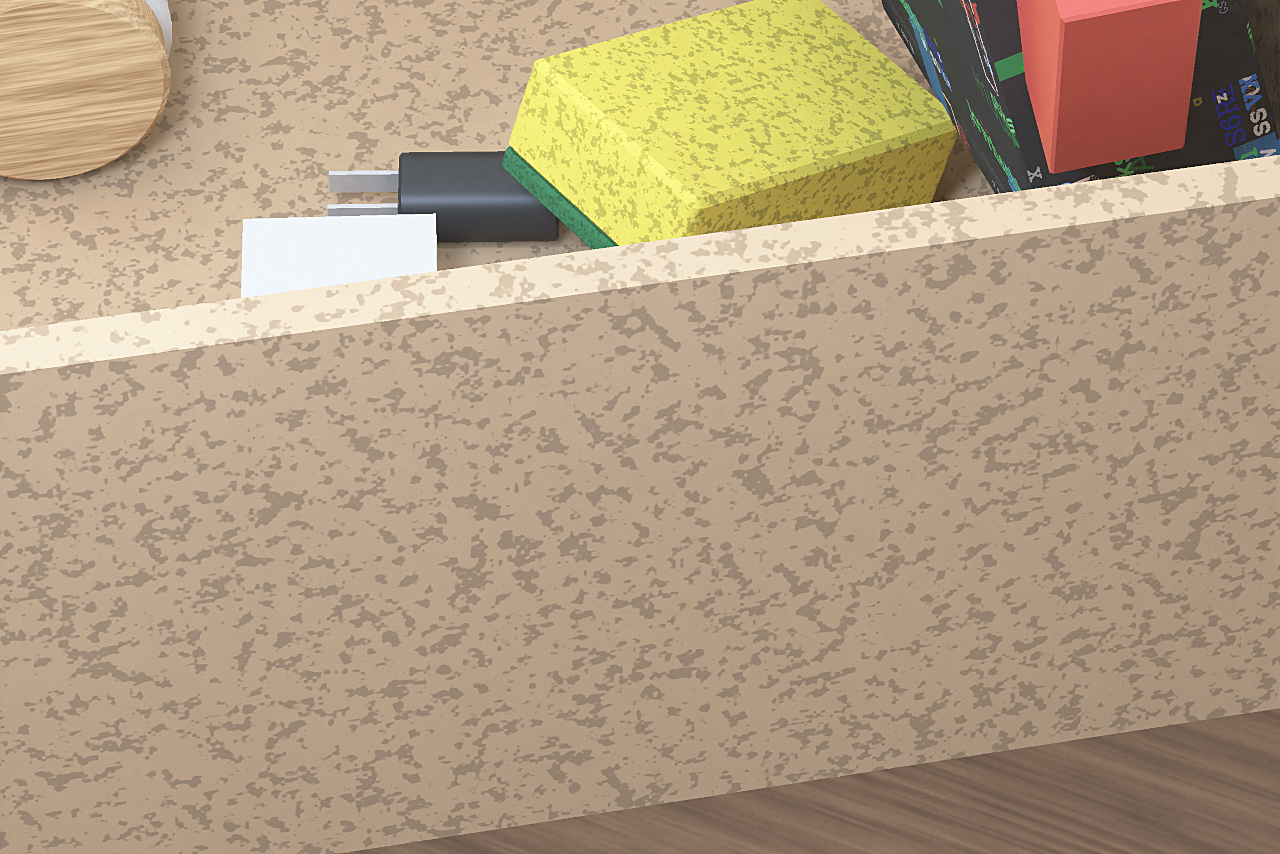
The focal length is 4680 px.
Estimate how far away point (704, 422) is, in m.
1.00
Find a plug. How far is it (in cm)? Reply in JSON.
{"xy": [454, 196], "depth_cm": 120.8}
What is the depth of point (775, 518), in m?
1.03
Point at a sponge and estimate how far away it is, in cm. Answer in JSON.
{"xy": [725, 127], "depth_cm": 117.2}
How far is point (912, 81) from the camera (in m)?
1.21
